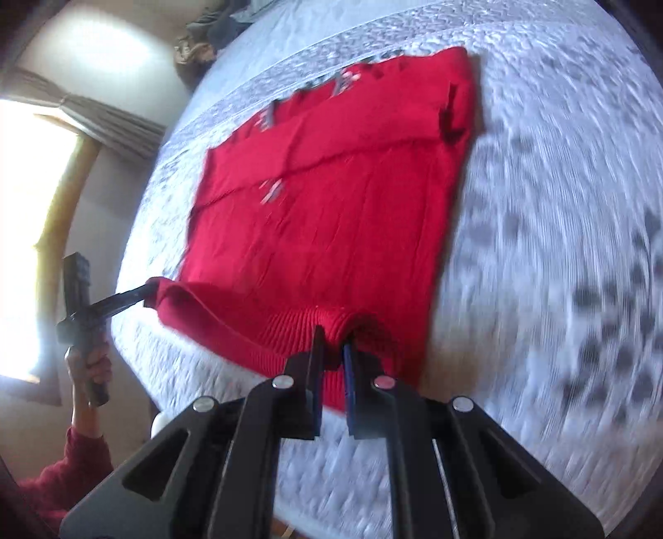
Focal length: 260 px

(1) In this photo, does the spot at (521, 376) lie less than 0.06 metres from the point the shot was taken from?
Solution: no
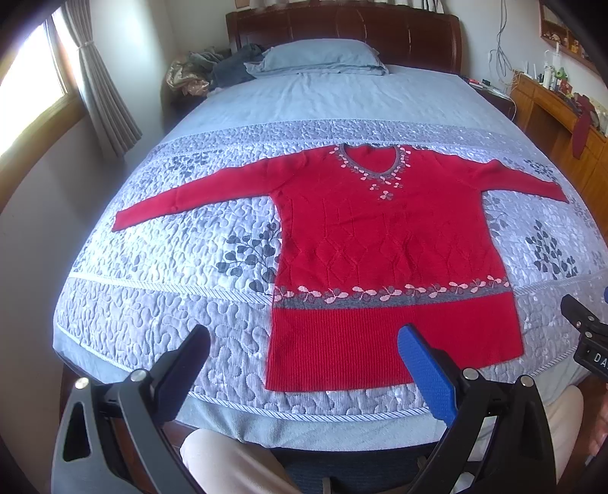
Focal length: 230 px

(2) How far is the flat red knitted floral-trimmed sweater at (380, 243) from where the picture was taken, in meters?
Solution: around 0.378 metres
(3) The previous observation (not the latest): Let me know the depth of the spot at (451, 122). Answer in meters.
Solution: around 0.197 metres
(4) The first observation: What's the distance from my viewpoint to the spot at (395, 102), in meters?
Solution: around 0.245 metres
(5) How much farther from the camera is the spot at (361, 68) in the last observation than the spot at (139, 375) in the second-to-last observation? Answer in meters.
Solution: 0.559 metres
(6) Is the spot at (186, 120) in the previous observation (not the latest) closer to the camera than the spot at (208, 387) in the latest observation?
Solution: no
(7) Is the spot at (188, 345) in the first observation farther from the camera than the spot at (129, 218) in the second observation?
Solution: no
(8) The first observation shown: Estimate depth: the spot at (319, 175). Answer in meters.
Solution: around 0.282 metres
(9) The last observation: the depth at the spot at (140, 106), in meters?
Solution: around 1.078 metres
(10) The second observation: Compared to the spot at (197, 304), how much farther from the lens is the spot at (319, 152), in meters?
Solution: around 0.239 metres
